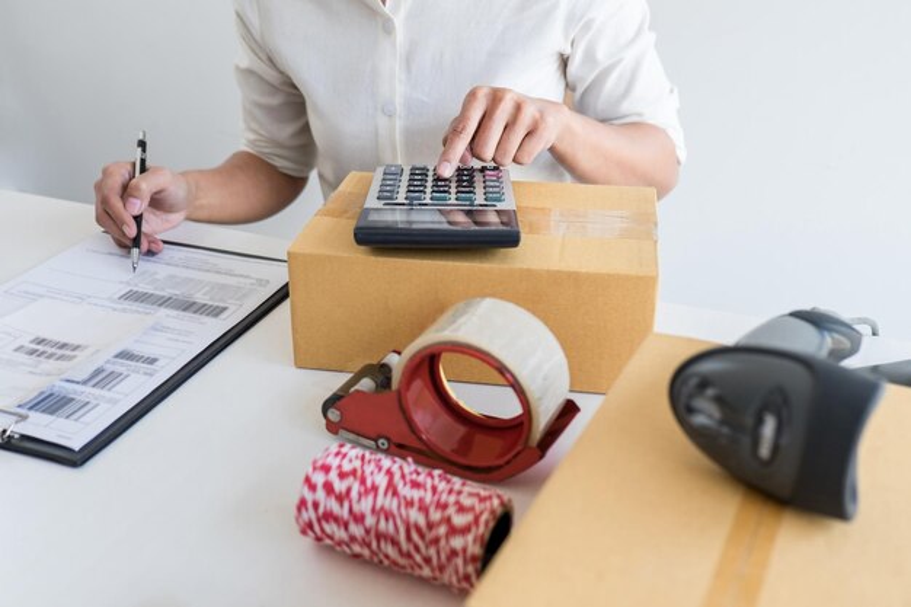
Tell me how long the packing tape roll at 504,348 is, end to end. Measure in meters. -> 0.097 m
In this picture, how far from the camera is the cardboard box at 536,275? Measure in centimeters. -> 104.0 cm
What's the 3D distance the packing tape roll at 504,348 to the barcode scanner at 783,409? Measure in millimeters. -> 216 mm
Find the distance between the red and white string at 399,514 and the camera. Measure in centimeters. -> 86.2 cm
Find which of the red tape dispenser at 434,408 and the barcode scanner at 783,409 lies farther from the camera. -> the red tape dispenser
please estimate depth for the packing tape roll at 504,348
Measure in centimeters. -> 92.4 cm
